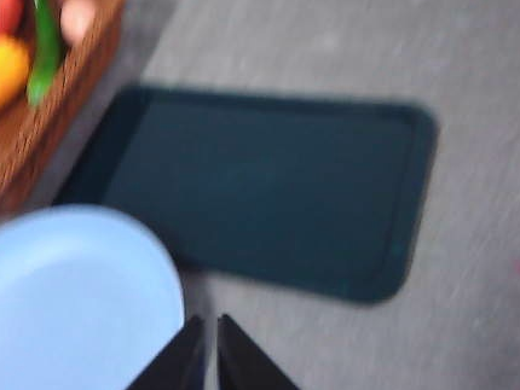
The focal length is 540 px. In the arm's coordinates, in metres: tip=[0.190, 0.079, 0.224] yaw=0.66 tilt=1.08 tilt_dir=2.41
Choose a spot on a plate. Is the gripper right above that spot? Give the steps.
Plate: pixel (42, 336)
Spot straight below the gripper: below the picture
Gap right in the picture ~ -0.178 m
Gap up in the picture ~ 0.107 m
Picture right, in the arm's axes = (cos(yaw), sin(yaw)) = (cos(0.66), sin(0.66)) = (0.790, 0.613)
Picture up, in the arm's axes = (-sin(yaw), cos(yaw)) = (-0.613, 0.790)
Move = gap right * picture right + gap up * picture up = -0.178 * (0.790, 0.613) + 0.107 * (-0.613, 0.790) = (-0.206, -0.025) m
New position = tip + move = (0.190, 0.079) + (-0.206, -0.025) = (-0.016, 0.054) m
Distance to move = sqrt((-0.206)**2 + (-0.025)**2) = 0.208 m
Lined up (within 0.02 m)? 0.208 >= 0.02, so no
